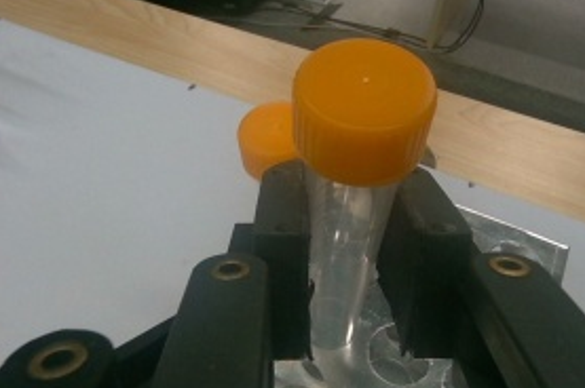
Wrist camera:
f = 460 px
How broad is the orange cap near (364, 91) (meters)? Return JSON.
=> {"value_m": 0.018}
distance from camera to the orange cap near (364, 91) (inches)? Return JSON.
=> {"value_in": 2.3}
